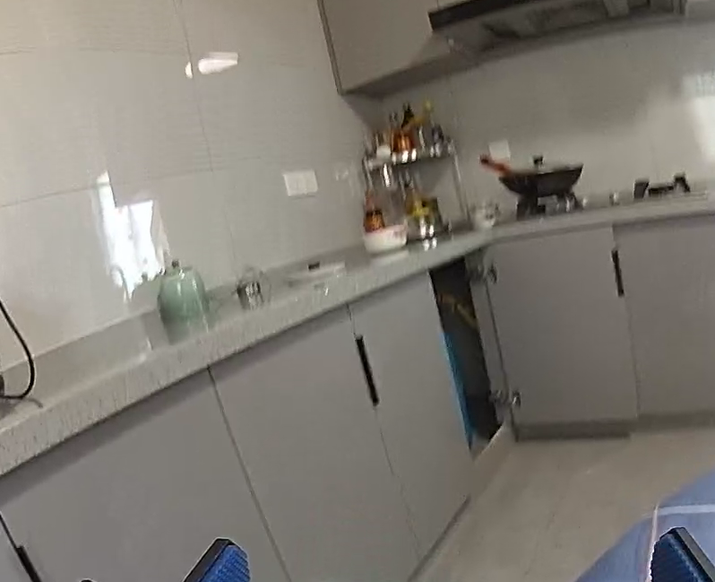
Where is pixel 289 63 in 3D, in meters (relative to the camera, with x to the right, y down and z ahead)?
(-0.285, -0.894, 2.037)

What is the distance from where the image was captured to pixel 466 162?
2.417 m

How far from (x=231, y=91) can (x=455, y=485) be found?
4.749ft

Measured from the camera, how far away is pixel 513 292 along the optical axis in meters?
1.830

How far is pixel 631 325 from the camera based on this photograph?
1.648 metres

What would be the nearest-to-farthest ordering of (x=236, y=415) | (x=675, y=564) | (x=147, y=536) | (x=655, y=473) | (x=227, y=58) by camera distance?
(x=675, y=564) → (x=147, y=536) → (x=236, y=415) → (x=655, y=473) → (x=227, y=58)

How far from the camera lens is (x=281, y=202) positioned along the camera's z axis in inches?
75.59

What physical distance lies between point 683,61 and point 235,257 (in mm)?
1862

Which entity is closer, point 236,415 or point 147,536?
point 147,536

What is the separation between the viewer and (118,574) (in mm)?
628

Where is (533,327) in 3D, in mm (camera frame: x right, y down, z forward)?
(596, 117, 1820)

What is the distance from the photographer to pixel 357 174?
2.327 meters

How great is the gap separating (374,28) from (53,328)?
1694mm

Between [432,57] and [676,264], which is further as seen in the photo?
[432,57]

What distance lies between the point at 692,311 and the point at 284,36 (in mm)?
1788

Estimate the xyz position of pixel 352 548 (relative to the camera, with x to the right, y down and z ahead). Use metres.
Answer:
(-0.021, 0.519, 1.045)

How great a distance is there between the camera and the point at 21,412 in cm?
61.7

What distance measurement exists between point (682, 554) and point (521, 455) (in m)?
1.887

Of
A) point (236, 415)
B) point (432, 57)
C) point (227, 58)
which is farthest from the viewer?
point (432, 57)

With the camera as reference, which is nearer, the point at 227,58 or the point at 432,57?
the point at 227,58

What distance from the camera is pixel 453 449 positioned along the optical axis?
4.870 ft

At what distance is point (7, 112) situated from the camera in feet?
3.650

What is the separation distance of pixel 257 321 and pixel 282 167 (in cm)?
115.4
